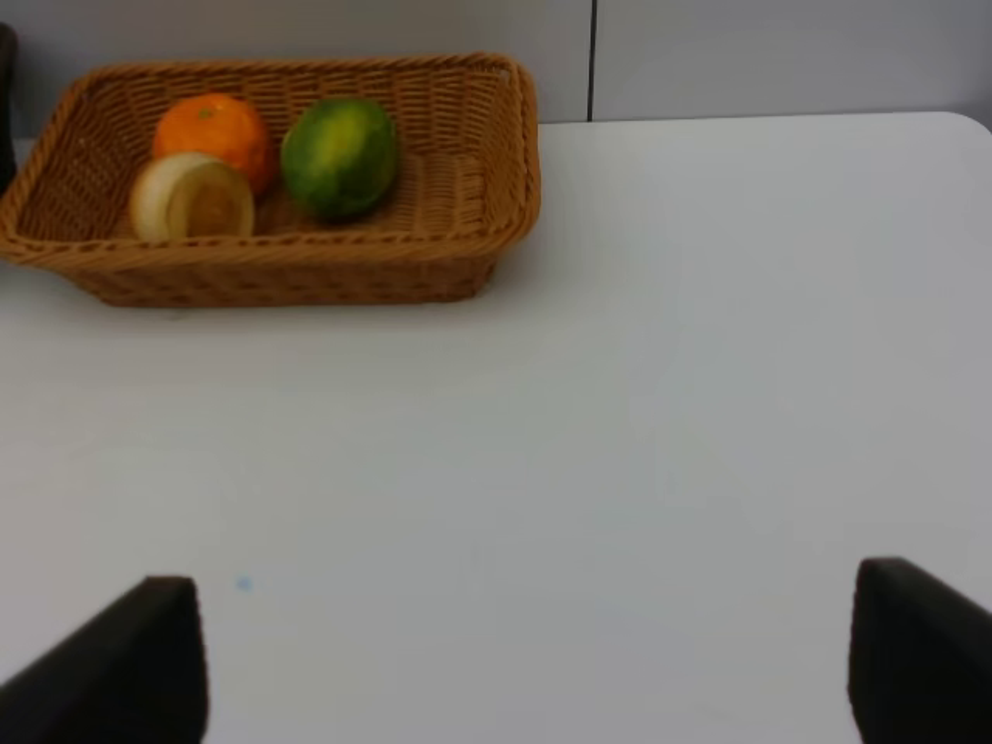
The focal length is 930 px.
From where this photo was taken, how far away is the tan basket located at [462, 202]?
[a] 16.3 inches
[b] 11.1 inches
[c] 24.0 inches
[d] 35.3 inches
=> c
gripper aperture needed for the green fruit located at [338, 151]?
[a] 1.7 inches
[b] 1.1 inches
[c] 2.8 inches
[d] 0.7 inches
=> c
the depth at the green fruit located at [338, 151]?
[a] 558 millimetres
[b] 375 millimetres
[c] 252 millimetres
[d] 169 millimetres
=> a
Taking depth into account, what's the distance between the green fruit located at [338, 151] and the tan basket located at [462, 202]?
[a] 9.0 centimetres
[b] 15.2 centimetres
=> a
